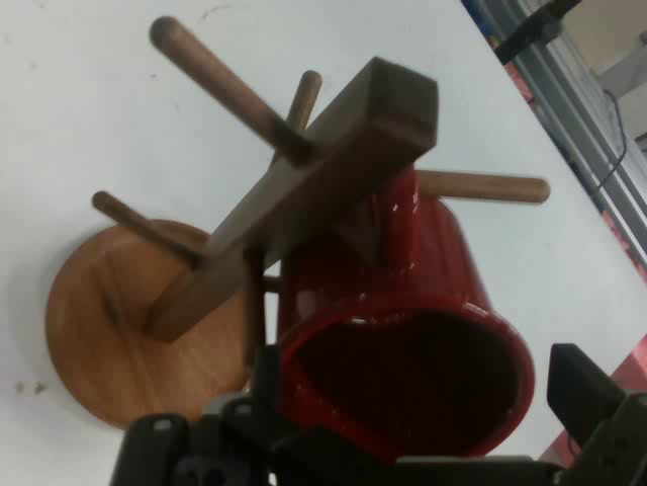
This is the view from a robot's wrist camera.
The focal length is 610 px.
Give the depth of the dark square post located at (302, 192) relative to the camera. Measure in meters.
About 0.209 m.

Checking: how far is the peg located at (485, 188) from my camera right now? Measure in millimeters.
I'd estimate 208 mm.

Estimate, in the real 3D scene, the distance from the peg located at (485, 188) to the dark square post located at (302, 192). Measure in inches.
About 2.4 in.

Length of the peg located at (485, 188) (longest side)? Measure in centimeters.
close to 4.3 cm

